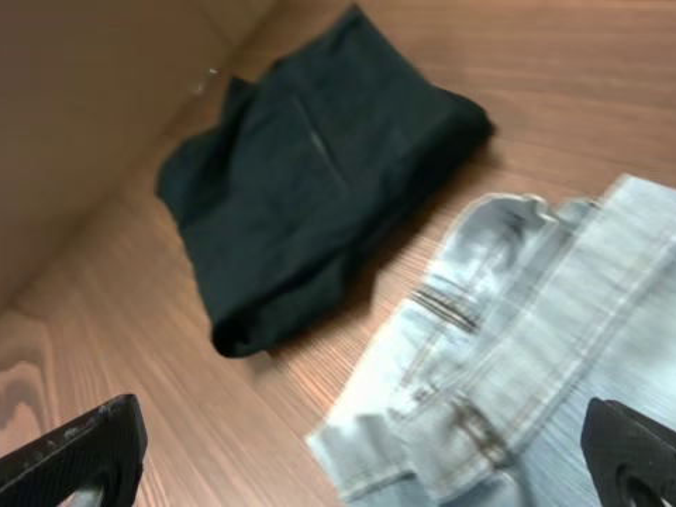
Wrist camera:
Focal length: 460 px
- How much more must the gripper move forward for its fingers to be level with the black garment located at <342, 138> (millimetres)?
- Roughly 305 mm.
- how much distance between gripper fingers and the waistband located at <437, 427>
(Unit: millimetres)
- roughly 105 mm
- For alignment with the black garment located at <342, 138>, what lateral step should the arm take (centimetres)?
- It comes to 2.8 cm left.
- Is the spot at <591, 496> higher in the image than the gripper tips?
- No.
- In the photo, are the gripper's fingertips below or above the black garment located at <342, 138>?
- In the photo, the gripper's fingertips are below the black garment located at <342, 138>.
